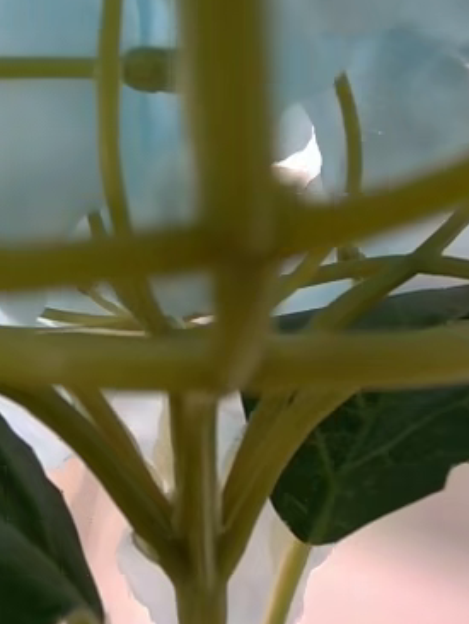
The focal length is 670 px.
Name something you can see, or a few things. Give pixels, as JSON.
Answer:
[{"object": "held blue flower", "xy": [198, 374]}]

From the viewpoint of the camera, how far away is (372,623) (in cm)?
17.3

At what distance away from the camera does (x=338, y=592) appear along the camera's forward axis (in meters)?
0.176

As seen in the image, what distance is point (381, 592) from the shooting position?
17.4 centimetres

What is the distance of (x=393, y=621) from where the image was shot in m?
0.172
